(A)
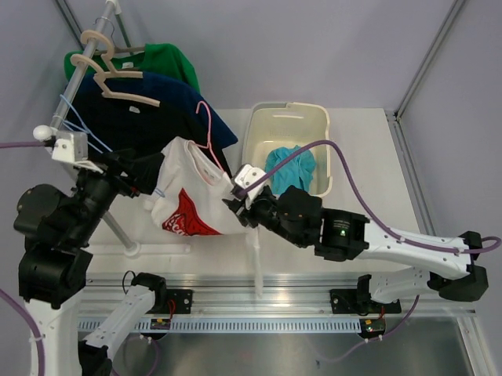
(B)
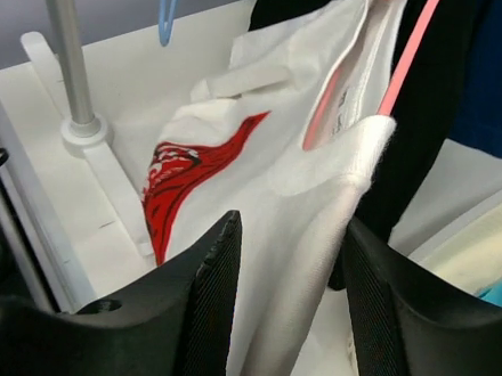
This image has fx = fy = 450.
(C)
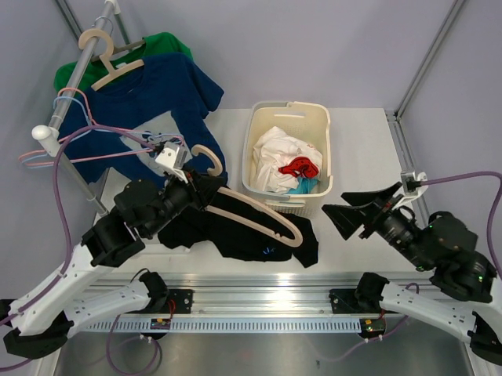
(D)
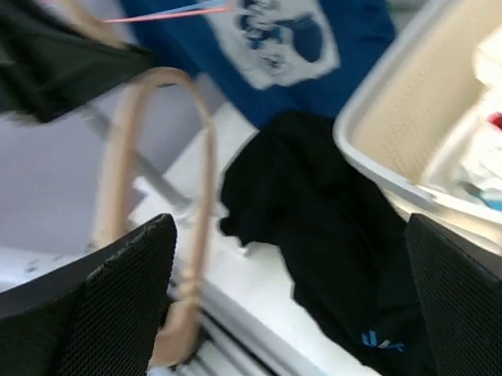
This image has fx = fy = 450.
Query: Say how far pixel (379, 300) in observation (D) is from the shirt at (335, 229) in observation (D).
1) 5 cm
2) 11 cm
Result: 2
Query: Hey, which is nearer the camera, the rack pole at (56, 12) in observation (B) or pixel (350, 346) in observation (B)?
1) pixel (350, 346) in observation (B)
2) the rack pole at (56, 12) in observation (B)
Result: 2
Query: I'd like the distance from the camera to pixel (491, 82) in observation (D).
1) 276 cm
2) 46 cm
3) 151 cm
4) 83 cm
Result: 2
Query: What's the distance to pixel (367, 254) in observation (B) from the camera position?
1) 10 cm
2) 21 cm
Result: 1
